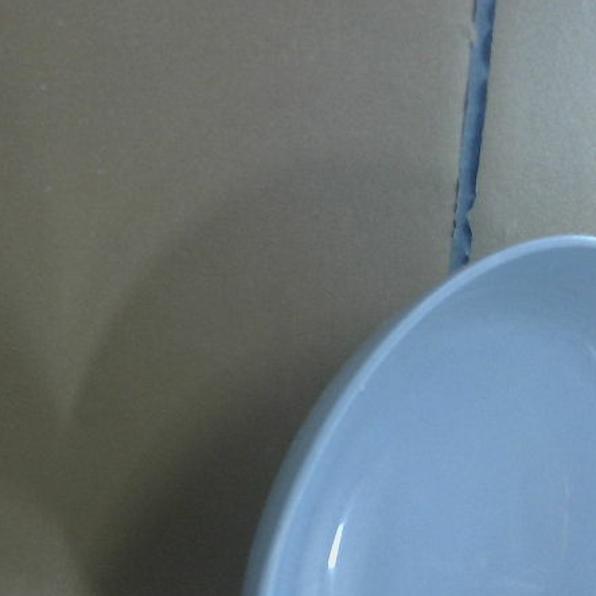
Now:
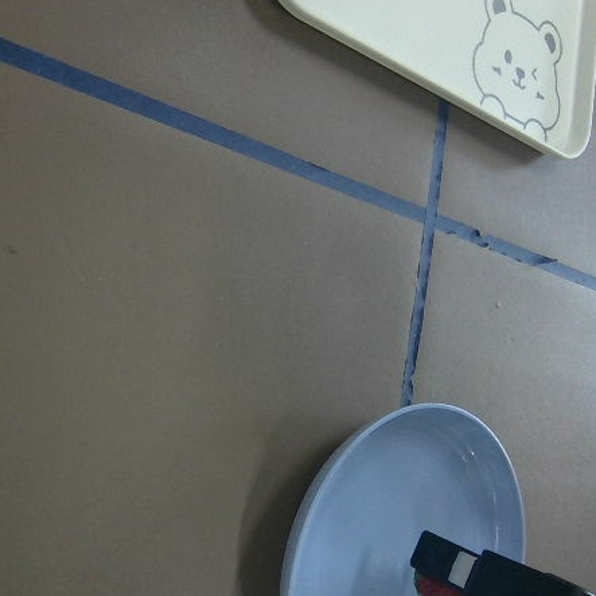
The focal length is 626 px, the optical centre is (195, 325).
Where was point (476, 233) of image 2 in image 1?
out of view
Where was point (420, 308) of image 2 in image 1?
[480, 82]
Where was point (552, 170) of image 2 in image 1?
out of view
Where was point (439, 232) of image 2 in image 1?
out of view
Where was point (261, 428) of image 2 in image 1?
[176, 346]
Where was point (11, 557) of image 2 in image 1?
out of view
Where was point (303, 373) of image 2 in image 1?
[254, 228]
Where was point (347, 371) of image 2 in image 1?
[345, 216]
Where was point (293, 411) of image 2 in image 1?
[241, 303]
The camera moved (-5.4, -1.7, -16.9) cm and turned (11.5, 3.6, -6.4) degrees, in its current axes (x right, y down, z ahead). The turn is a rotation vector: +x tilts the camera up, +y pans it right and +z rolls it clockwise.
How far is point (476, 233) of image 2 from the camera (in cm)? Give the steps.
In image 1: out of view, so can't triangulate
Depth ≈ 42.3 cm
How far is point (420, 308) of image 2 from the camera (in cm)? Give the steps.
In image 1: (480, 82)
Lens distortion: small
Corrected for the turn = (480, 82) rotated by (-11.5, -3.6, 6.4) degrees = (438, 250)
Shift in y = 250 - 308 = -58 px
Pixels from centre = 250 - 325 = -75 px
Depth = (focal length × move down - pixels from centre × move ahead) / shift = (626 × (-1.7) - (-75) × (-16.9)) / (-58) = (-1064.2 - 1267.5) / (-58) = -2331.7 / (-58) = 40.2 cm
